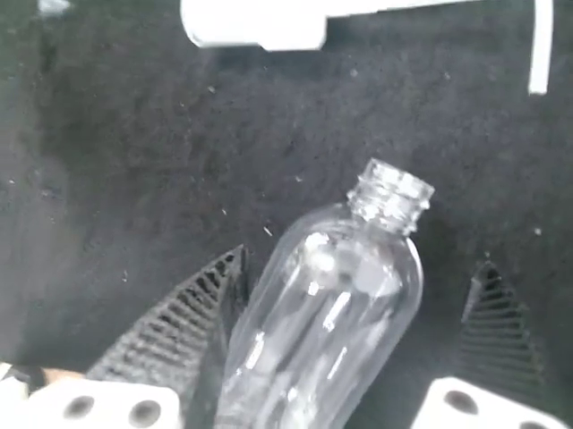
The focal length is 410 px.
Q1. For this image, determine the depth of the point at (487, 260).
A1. 12.2 centimeters from the camera.

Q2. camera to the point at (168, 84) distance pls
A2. The camera is 15.0 centimeters from the point at (168, 84).

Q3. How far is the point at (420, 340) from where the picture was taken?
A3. Looks like 13.2 centimeters.

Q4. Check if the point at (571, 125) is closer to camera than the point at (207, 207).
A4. yep

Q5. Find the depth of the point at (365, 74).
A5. Approximately 12.8 centimeters.

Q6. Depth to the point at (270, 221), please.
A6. Its depth is about 14.4 centimeters.

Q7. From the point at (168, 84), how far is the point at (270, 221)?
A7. 6.3 centimeters or so.

